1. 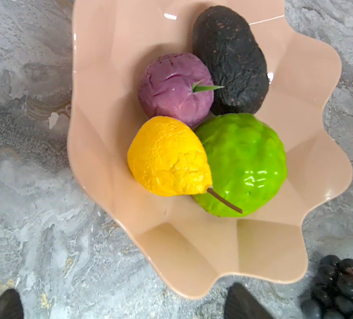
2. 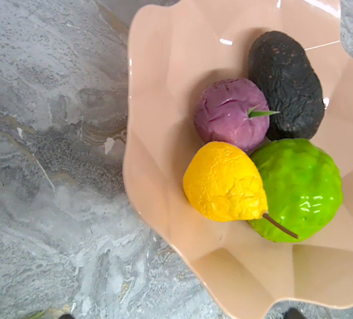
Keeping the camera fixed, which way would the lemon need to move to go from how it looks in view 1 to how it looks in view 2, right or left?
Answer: Right.
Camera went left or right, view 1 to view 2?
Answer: Left.
